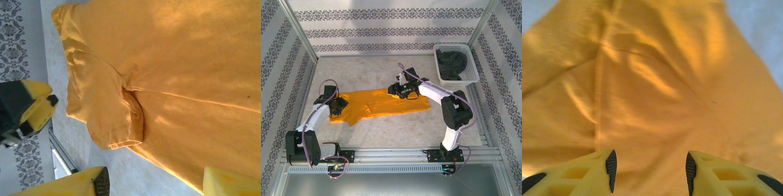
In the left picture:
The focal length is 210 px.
For the TCP to aim directly at the shirt at (214, 45), the required in-plane correction is 48mm right and 34mm up.
Ignoring sideways offset, the shirt at (214, 45) is ahead of the fingertips along the gripper's axis by 104mm.
